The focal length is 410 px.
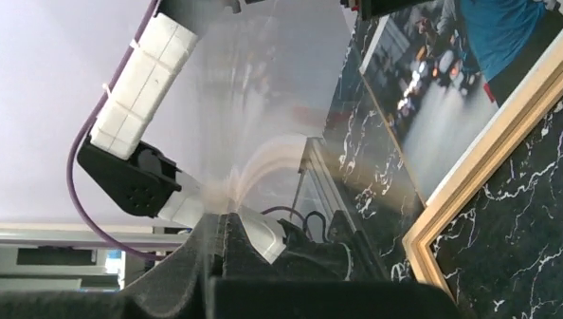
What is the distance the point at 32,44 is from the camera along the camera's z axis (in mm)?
698

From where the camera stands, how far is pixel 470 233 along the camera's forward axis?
1.453ft

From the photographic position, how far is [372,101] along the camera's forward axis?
2.176 ft

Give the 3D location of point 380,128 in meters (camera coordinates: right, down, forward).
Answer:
(0.146, -0.046, 0.635)

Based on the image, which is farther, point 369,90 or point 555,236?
point 369,90

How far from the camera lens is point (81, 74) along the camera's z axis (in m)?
0.746

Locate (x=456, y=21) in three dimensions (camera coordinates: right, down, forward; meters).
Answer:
(0.193, -0.153, 0.481)

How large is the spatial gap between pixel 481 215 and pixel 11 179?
0.886 metres

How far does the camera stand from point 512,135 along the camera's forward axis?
1.294 feet

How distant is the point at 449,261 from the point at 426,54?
251 millimetres

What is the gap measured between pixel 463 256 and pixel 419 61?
249 millimetres

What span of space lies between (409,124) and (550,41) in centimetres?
20.4

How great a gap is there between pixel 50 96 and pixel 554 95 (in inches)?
30.82

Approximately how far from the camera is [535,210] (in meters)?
0.371

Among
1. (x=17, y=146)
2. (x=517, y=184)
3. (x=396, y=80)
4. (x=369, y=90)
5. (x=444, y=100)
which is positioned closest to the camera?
(x=517, y=184)

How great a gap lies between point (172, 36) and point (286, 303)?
0.453m

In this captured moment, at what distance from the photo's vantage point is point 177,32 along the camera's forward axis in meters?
0.443

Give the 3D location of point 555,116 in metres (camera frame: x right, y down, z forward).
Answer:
(0.224, -0.035, 0.361)

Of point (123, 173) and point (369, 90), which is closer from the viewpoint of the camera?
point (123, 173)

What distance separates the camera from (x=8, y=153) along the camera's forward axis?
31.62 inches

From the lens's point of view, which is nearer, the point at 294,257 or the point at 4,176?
the point at 294,257

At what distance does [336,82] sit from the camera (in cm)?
84.2

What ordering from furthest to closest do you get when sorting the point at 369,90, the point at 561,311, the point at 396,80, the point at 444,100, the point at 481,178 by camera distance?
the point at 369,90 → the point at 396,80 → the point at 444,100 → the point at 481,178 → the point at 561,311
